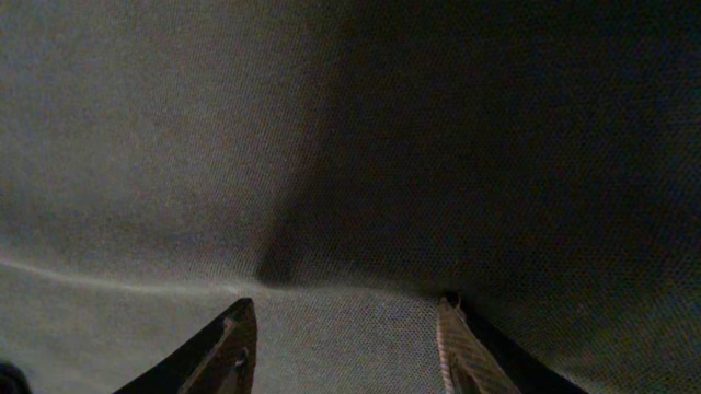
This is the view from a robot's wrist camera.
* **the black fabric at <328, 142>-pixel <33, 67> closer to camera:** the black fabric at <328, 142>
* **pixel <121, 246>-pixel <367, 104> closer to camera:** pixel <367, 104>
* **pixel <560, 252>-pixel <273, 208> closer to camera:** pixel <560, 252>
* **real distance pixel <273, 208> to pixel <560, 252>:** 3 inches
